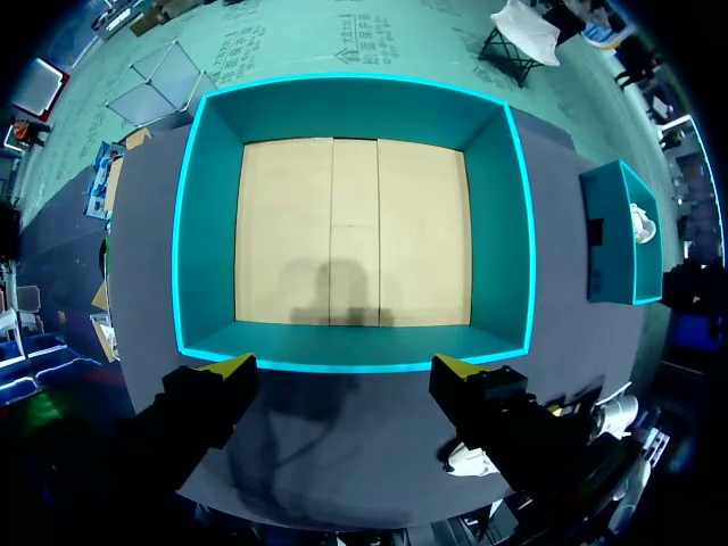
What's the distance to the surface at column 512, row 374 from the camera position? 66 millimetres
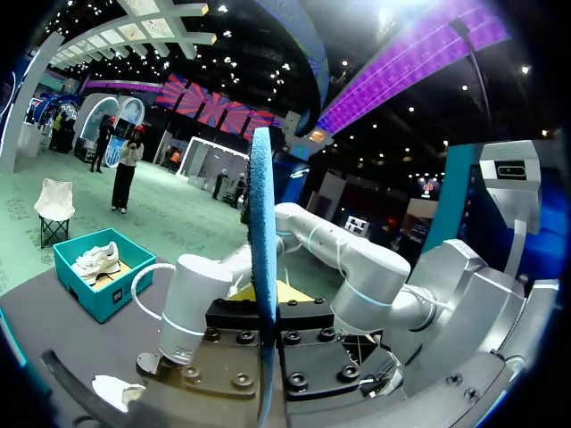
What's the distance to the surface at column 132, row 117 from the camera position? 3939 millimetres
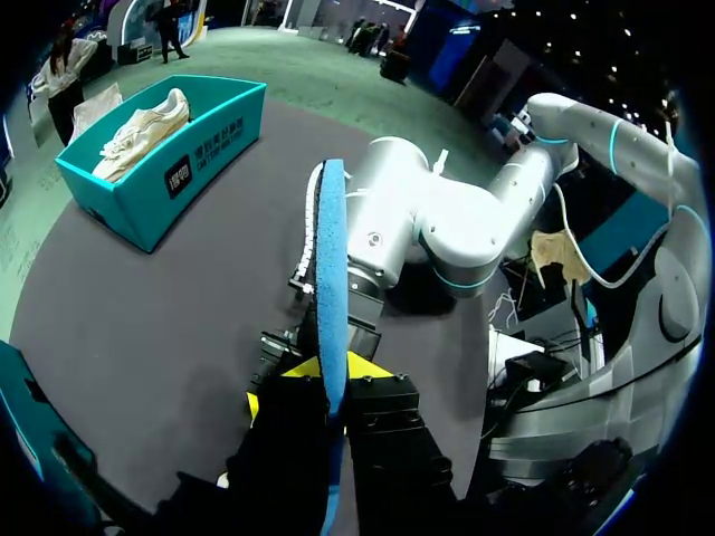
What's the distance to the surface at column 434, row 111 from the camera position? 3563 millimetres
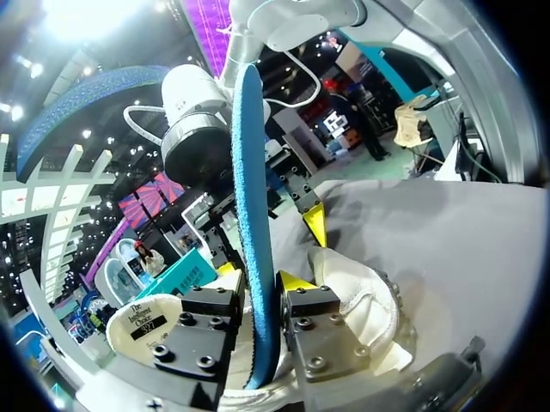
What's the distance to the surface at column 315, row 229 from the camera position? 148 millimetres
